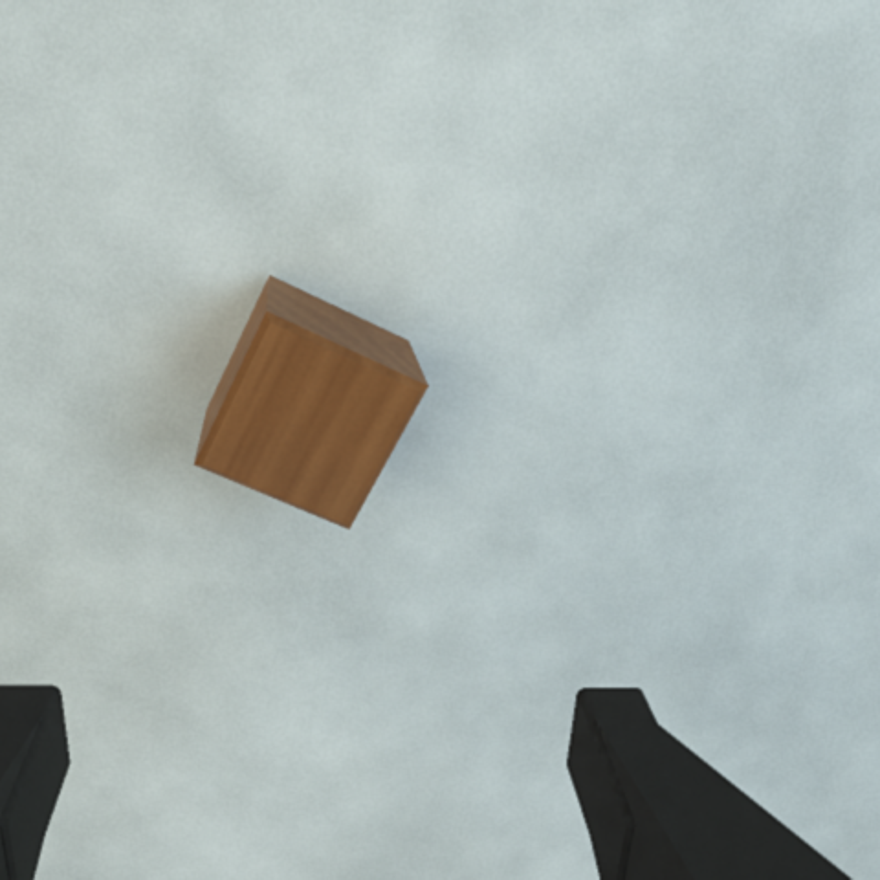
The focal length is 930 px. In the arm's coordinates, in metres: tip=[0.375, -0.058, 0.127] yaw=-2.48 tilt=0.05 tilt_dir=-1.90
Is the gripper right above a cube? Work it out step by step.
Cube: at (310, 404)
Spot straight below the gripper: (306, 461)
Error right in the picture: about 0.000 m
Error up in the picture: about 0.028 m
Picture right, in the arm's axes = (cos(yaw), sin(yaw)) = (cos(-2.48), sin(-2.48)) = (-0.789, -0.614)
Picture up, in the arm's axes = (-sin(yaw), cos(yaw)) = (0.614, -0.789)
Move = error right * picture right + error up * picture up = 0.000 * (-0.789, -0.614) + 0.028 * (0.614, -0.789) = (0.017, -0.022) m
New position = tip + move = (0.375, -0.058) + (0.017, -0.022) = (0.392, -0.080) m
Distance to move = sqrt(0.017^2 + (-0.022)^2) = 0.028 m
Lined up (within 0.02 m)? 0.028 >= 0.02, so no
